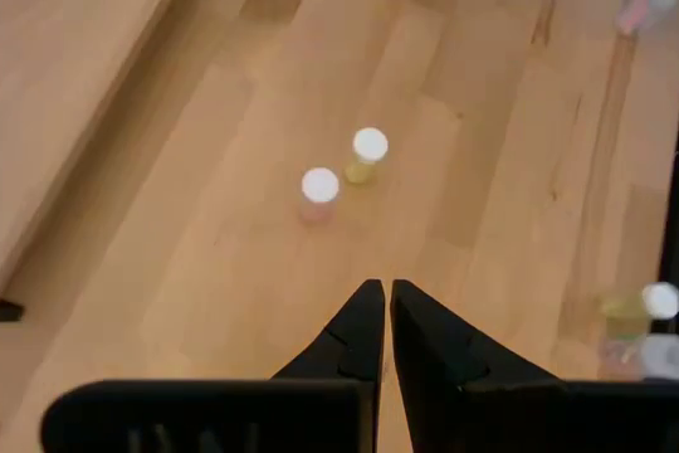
**Question:** lateral delta fingertips to the cap at [321, 181]
[A] 30 millimeters to the right [B] 30 millimeters to the left
**Answer:** B

**Question:** remaining gripper advance to the cap at [321, 181]?
[A] 192 millimeters [B] 290 millimeters
**Answer:** A

